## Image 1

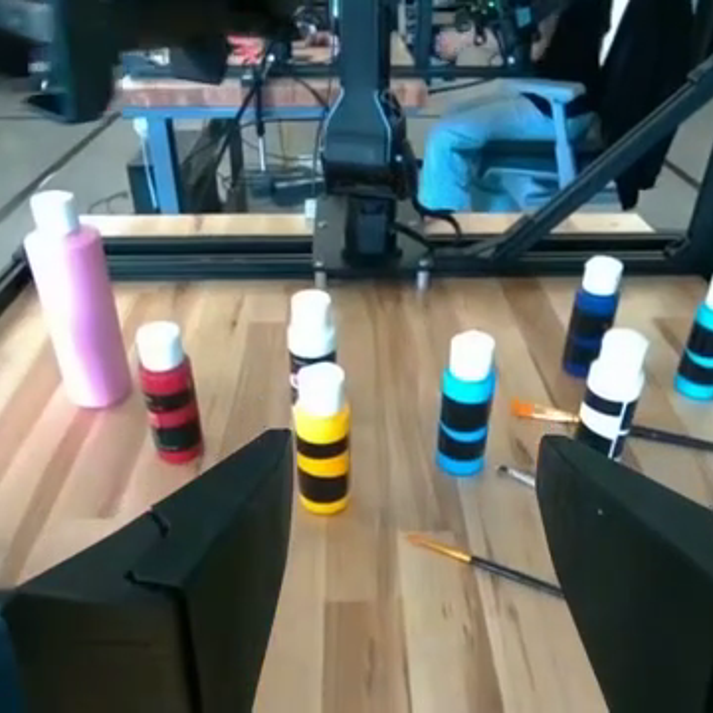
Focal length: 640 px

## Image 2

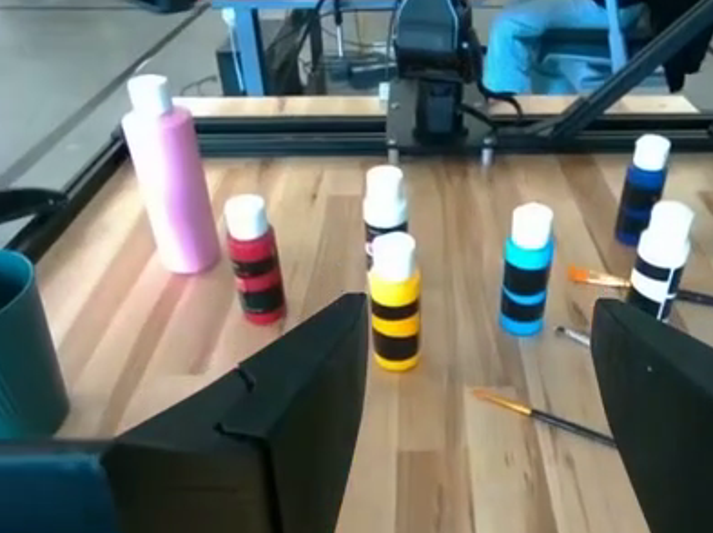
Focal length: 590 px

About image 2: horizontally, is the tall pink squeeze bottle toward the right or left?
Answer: left
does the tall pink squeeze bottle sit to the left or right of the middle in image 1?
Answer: left
